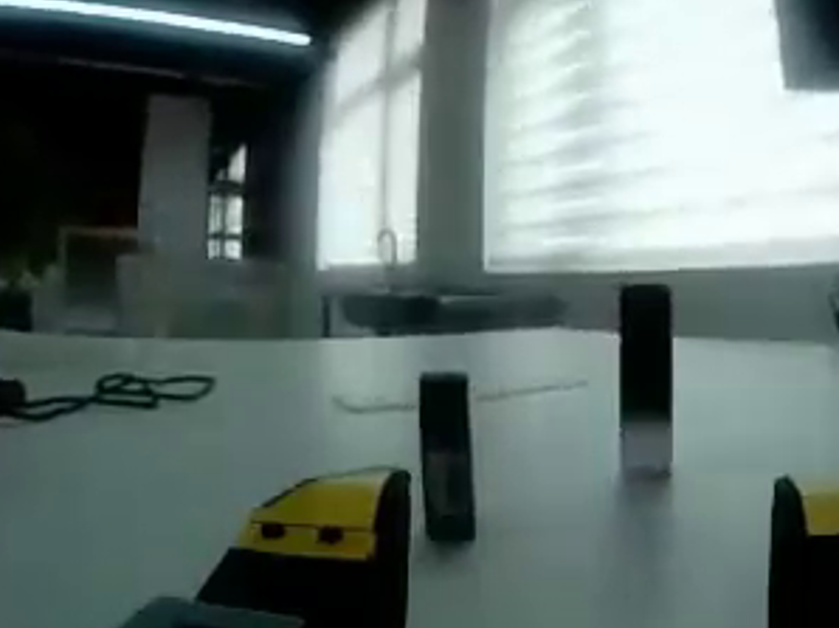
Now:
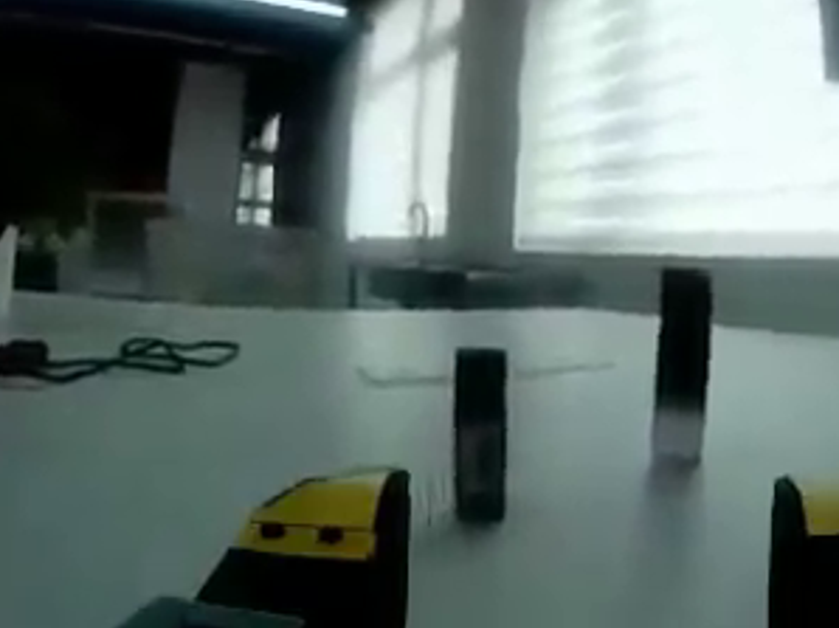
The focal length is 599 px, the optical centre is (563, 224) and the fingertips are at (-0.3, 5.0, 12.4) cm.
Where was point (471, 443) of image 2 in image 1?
[440, 467]
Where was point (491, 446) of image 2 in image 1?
[458, 469]
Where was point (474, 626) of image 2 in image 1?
out of view
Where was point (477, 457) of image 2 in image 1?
[446, 480]
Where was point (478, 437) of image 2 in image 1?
[446, 461]
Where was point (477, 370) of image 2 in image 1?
[443, 394]
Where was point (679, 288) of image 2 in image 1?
[641, 303]
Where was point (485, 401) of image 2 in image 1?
[453, 423]
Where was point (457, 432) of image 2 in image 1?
[424, 457]
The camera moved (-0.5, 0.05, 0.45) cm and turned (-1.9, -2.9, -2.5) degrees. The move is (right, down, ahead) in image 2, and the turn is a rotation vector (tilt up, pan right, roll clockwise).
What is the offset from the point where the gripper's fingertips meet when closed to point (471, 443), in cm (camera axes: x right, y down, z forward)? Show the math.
Match in image 1: (440, 467)
Lens distortion: too large to triangulate
Depth by eye ≈ 25.5 cm
Right of the camera ≈ -4.1 cm
Down from the camera ≈ 9.9 cm
From the fingertips = (right, down, depth) − fingertips = (-4.1, 9.9, 25.5) − (-0.3, 5.0, 12.4) = (-3.8, 4.9, 13.1) cm
Between the fingers? no
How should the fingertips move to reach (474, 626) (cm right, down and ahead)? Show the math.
Match in image 1: out of view, so can't triangulate
Depth by eye ≈ 16.6 cm
Right of the camera ≈ -3.0 cm
Down from the camera ≈ 13.5 cm
From the fingertips = (right, down, depth) − fingertips = (-3.0, 13.5, 16.6) − (-0.3, 5.0, 12.4) = (-2.7, 8.5, 4.2) cm
Between the fingers? no
